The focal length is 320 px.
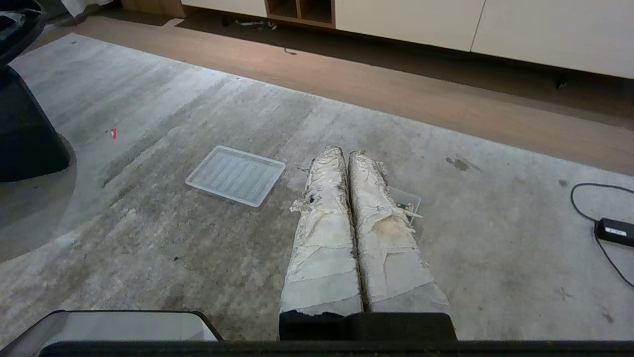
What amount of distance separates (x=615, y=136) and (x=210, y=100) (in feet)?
4.782

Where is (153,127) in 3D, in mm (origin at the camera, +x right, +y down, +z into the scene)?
(-613, -202, 1202)

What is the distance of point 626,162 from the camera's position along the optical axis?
96.5 cm

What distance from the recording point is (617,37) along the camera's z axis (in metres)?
0.998

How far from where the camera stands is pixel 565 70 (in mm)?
1234

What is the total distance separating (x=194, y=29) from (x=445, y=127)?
1508 mm

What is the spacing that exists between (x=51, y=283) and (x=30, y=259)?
0.400 feet

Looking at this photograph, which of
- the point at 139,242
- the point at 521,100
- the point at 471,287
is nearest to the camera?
the point at 471,287

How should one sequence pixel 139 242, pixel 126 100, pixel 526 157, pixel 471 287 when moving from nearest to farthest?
pixel 471 287
pixel 139 242
pixel 526 157
pixel 126 100

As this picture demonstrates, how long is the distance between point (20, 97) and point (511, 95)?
160.6 cm

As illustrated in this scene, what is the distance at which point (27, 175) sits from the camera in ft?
3.450

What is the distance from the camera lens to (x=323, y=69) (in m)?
1.421

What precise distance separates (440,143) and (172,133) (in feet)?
3.113

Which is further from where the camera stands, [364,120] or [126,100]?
[126,100]

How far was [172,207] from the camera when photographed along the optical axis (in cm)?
93.3

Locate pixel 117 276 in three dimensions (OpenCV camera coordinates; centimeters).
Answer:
(-49.8, 24.1, 79.7)

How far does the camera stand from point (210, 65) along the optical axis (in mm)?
1516

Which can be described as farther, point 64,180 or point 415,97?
point 415,97

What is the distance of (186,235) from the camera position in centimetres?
86.7

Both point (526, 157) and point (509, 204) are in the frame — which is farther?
point (526, 157)

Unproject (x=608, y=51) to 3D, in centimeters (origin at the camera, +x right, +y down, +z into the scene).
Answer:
(96.4, -42.6, 103.2)

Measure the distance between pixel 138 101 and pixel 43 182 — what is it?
472 mm

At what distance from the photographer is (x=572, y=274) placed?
74.2 centimetres
